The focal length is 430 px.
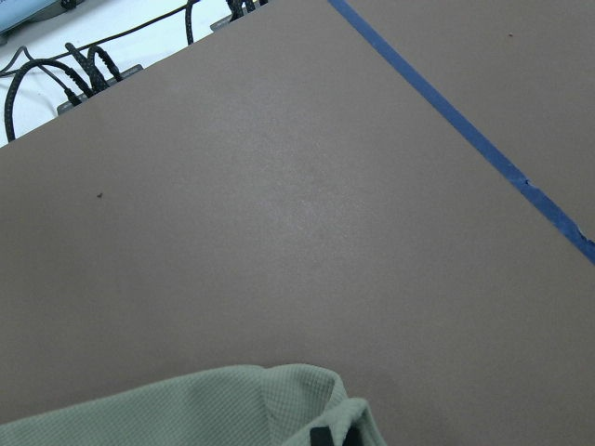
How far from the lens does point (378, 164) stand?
26.5 cm

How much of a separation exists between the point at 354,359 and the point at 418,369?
0.032m

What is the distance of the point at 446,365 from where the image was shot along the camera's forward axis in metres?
0.214

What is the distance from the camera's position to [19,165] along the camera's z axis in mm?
290

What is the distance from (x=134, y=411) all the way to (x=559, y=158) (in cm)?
27.5

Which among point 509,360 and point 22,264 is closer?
point 509,360

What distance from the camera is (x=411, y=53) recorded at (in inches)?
11.77

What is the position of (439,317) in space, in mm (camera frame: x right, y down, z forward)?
(73, 50, 224)

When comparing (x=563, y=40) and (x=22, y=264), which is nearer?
(x=22, y=264)

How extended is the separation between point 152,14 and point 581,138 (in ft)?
1.443

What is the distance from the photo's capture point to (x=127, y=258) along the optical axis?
25.5 cm

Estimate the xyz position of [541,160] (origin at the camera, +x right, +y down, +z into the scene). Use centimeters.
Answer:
(14.5, -3.7, 25.5)

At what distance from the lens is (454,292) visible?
228mm

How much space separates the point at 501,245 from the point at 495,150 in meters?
0.062

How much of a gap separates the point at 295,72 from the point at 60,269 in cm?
19.8

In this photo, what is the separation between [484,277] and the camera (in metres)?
0.230

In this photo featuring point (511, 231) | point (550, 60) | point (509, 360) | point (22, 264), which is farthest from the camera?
point (550, 60)

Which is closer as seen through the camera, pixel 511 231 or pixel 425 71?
pixel 511 231

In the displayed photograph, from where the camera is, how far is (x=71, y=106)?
41.1cm

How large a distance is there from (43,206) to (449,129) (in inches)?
10.36

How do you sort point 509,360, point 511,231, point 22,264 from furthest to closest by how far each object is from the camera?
point 22,264, point 511,231, point 509,360

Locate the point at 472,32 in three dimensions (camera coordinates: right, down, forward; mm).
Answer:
(122, -133, 302)

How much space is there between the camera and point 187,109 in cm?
29.7
